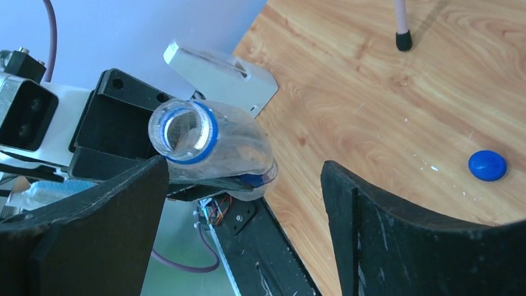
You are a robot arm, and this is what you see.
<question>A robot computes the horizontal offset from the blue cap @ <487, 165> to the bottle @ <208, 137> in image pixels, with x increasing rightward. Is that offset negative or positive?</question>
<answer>negative</answer>
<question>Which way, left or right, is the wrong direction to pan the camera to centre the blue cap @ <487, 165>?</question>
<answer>left</answer>
